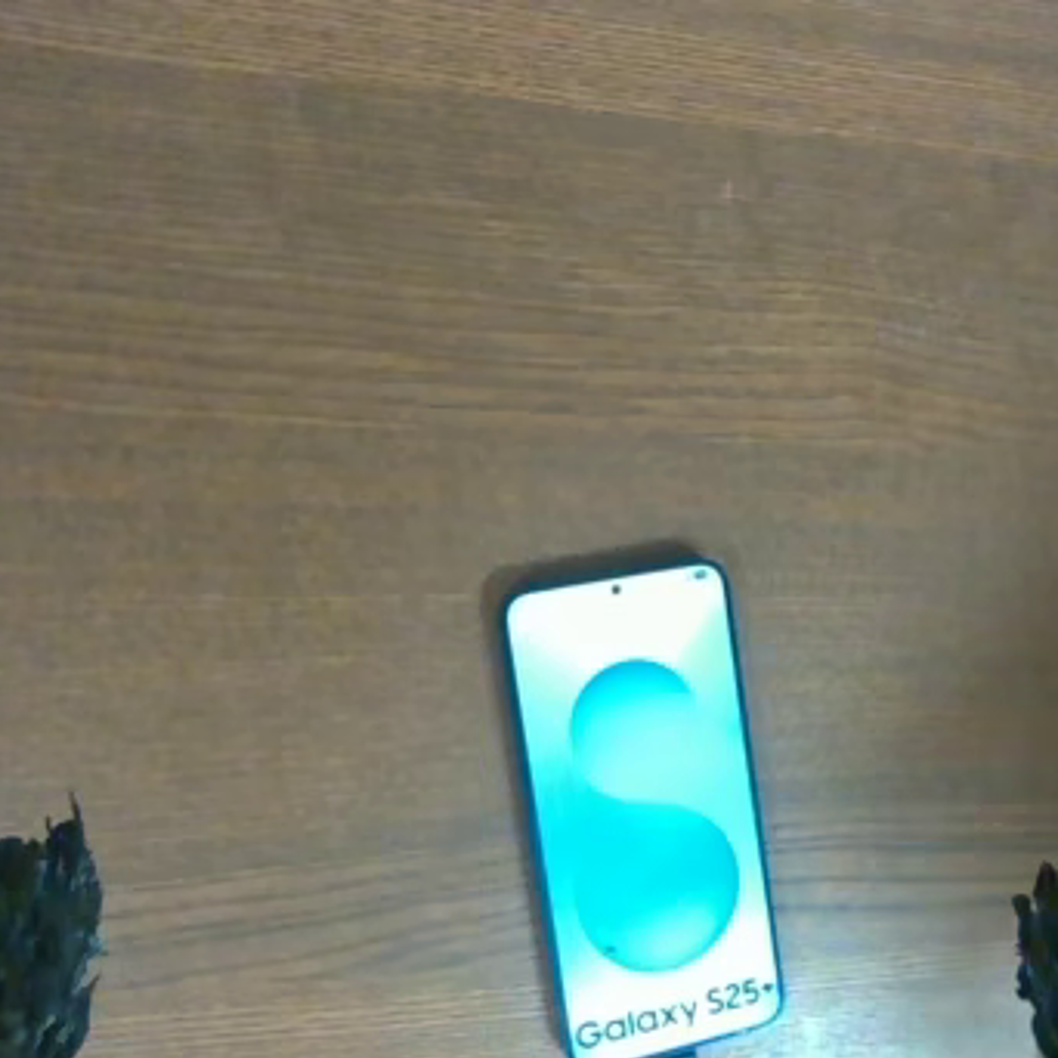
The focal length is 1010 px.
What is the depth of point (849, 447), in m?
0.350
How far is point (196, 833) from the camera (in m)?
0.297
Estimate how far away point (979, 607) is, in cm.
36.3
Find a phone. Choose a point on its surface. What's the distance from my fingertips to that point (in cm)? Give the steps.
Where the fingertips would meet: at (569, 914), depth: about 9.5 cm
Phone: at (617, 638), depth: about 31.9 cm
Ahead = object depth - fingertip depth = 31.9 - 9.5 = 22.4 cm
Right of the fingertips: about 1.3 cm
Down from the fingertips: about -0.8 cm
Total distance = sqrt(ahead^2 + right^2 + down^2) = sqrt(22.4^2 + 1.3^2 + (-0.8)^2) = 22.5 cm
